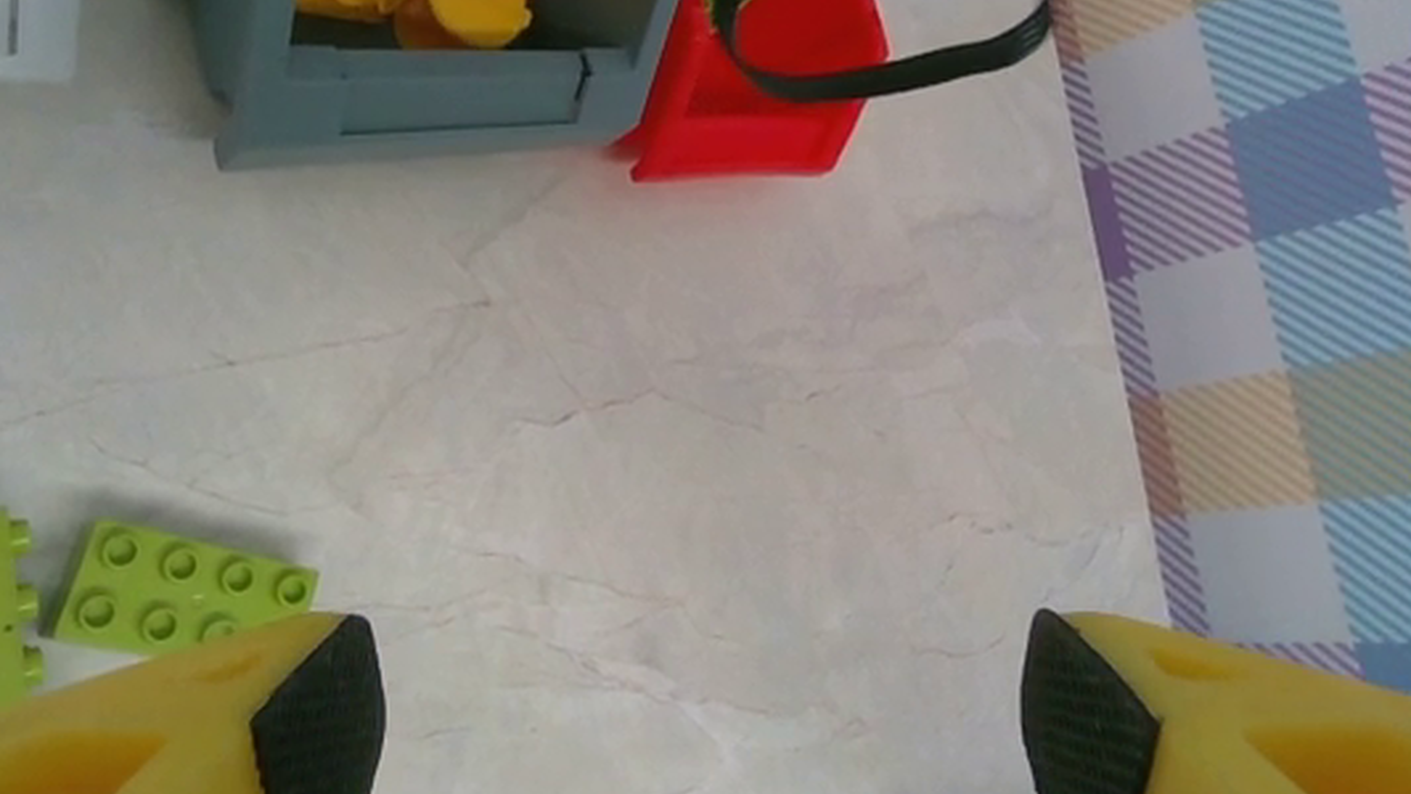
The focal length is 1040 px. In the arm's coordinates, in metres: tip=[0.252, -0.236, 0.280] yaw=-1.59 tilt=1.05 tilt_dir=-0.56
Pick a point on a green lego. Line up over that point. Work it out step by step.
Green lego: at (146, 591)
Going straight down, the gripper lands at: (48, 685)
Error right in the image ≈ 0.016 m
Error up in the image ≈ 0.024 m
Image right, in the arm's axes = (cos(yaw), sin(yaw)) = (cos(-1.59), sin(-1.59)) = (-0.019, -1.000)
Image up, in the arm's axes = (-sin(yaw), cos(yaw)) = (1.000, -0.019)
Move = error right * image right + error up * image up = 0.016 * (-0.019, -1.000) + 0.024 * (1.000, -0.019) = (0.024, -0.016) m
New position = tip + move = (0.252, -0.236) + (0.024, -0.016) = (0.276, -0.252) m
Distance to move = sqrt(0.024^2 + (-0.016)^2) = 0.029 m
Lined up to begin with (within 0.02 m)? 0.029 >= 0.02, so no
